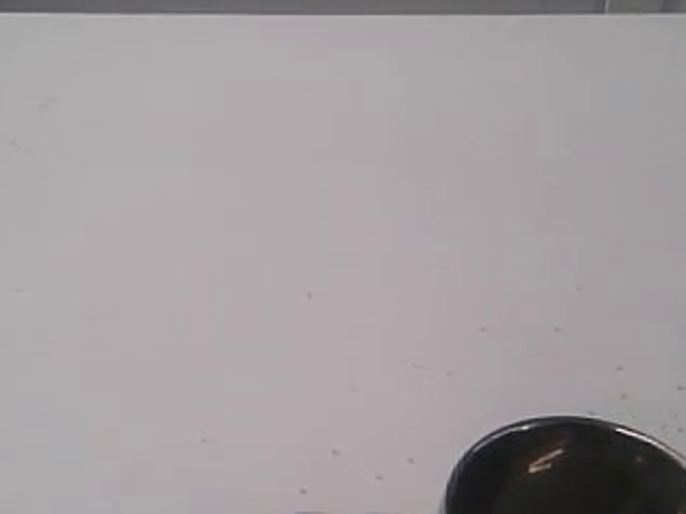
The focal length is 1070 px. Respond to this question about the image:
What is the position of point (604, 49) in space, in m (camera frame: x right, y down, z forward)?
(0.151, -0.120, 0.631)

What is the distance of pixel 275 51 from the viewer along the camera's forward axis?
62.1 cm

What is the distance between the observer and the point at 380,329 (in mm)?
411

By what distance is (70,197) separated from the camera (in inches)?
19.10

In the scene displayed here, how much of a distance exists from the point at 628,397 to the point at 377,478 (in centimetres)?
10.0

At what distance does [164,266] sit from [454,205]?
13.4 centimetres

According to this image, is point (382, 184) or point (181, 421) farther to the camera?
point (382, 184)

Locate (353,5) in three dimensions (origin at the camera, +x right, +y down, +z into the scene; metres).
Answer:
(0.010, -0.232, 1.006)

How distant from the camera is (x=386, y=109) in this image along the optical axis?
1.848ft

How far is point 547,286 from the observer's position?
438 mm

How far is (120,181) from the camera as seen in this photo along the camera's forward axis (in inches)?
19.56

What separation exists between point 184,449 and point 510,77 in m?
0.327

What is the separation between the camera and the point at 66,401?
0.373 meters

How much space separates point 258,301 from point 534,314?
109 millimetres

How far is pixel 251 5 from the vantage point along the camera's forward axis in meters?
0.997

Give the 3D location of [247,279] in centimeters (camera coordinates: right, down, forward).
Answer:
(-3.9, 0.9, 43.5)

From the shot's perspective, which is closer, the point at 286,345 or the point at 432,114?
the point at 286,345

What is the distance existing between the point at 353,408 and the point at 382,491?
39 millimetres

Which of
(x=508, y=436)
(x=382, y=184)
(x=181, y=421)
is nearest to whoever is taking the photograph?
(x=508, y=436)

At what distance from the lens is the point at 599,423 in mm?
272

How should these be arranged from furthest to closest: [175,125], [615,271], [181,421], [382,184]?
[175,125] > [382,184] > [615,271] > [181,421]

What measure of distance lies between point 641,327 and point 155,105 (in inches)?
10.96
